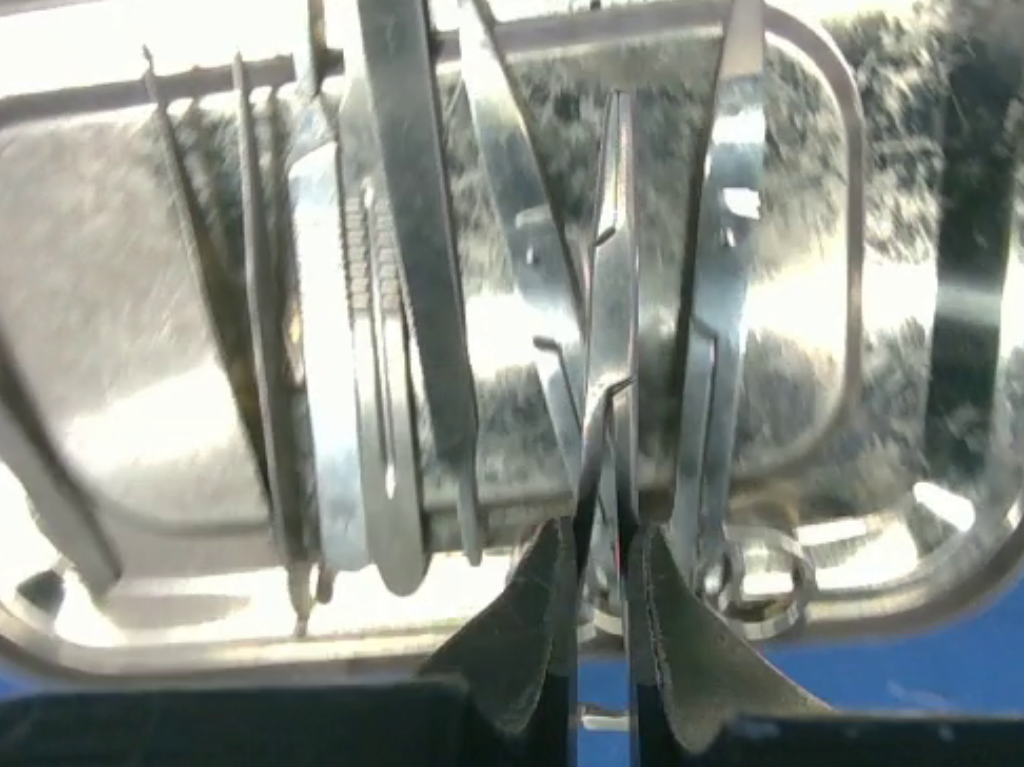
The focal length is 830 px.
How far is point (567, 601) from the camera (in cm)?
10.5
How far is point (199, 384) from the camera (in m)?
0.17
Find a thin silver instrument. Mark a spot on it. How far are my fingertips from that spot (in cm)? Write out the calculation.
Where the fingertips would meet: at (605, 545), depth: about 14.9 cm
Thin silver instrument: at (734, 159), depth: about 14.4 cm
Forward = object depth - fingertip depth = 14.4 - 14.9 = -0.5 cm
Right of the fingertips: about 2.3 cm
Down from the fingertips: about -6.8 cm
Total distance = sqrt(forward^2 + right^2 + down^2) = sqrt((-0.5)^2 + 2.3^2 + (-6.8)^2) = 7.2 cm
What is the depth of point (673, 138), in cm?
14.3
